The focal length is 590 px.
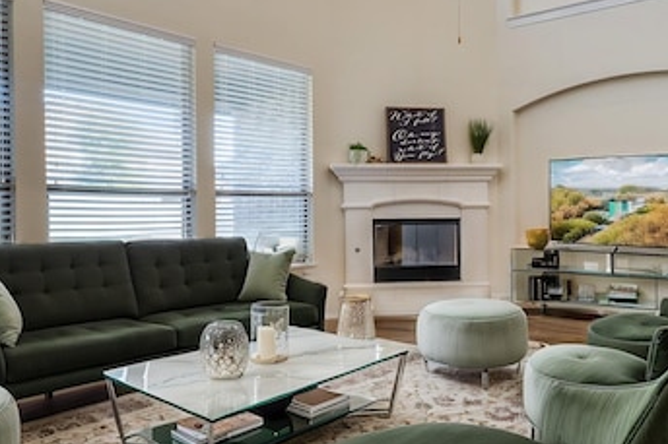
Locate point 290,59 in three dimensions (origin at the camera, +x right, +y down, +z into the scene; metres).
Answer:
(-0.41, -1.61, 5.86)

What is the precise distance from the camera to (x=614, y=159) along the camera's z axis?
571 cm

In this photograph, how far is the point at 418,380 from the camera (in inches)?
147

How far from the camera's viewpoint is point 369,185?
616 centimetres

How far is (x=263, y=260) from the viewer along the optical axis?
4.58 meters

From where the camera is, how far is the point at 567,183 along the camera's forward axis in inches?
237

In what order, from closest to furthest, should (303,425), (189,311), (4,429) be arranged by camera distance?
(4,429) → (303,425) → (189,311)

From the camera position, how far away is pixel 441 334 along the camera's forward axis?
365 centimetres

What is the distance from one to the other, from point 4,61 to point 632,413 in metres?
4.36

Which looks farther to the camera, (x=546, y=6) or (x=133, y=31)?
(x=546, y=6)

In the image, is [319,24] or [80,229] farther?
[319,24]

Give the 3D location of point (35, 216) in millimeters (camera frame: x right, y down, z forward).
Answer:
(-2045, -42, 4328)

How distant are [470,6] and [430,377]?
4.48m

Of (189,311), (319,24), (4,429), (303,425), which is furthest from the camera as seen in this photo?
(319,24)

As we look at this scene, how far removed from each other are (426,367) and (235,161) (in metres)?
2.66

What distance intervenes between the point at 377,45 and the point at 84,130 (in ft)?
10.4

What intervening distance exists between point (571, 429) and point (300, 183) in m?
4.63

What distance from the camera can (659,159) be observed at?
5440 millimetres

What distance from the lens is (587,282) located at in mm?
5900

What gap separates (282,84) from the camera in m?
5.88

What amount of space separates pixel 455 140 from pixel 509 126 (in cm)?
63

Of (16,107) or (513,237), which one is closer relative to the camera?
(16,107)

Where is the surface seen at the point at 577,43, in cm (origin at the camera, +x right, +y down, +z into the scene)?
(258, -188, 592)
